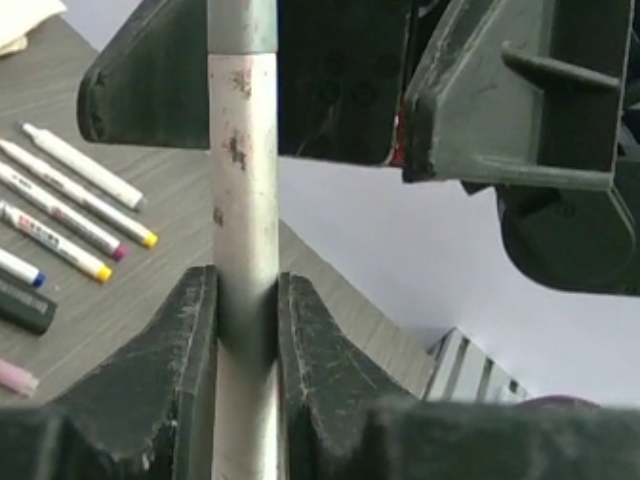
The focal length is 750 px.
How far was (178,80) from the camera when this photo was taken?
0.530 feet

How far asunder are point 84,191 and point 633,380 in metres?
0.508

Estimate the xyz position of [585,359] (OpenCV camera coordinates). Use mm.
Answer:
(240, 107, 707)

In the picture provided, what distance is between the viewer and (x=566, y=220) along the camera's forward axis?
262mm

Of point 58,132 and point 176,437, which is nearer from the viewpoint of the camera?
point 176,437

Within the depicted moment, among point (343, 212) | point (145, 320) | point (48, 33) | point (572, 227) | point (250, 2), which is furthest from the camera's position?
point (343, 212)

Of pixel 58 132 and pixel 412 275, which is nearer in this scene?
pixel 58 132

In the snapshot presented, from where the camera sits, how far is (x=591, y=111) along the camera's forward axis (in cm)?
16.9

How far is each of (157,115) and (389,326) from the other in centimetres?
52.5

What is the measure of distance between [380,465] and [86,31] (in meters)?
0.770

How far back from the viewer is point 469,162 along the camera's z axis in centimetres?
12.6

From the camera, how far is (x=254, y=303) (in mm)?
140

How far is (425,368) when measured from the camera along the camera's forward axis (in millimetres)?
651

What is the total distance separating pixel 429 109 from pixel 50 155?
46.8 centimetres

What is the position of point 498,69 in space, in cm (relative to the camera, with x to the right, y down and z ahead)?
(3.2, -3.1, 13.7)

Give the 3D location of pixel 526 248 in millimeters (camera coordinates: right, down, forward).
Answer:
(74, 3, 278)

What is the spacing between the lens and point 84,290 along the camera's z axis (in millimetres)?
461

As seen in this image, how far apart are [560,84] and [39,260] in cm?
36.9

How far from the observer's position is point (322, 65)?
0.661 ft

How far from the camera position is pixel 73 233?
0.490 meters

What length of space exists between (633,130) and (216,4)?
8.30 inches

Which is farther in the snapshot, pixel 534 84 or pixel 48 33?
pixel 48 33

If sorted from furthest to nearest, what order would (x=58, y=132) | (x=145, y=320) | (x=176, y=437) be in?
(x=58, y=132), (x=145, y=320), (x=176, y=437)
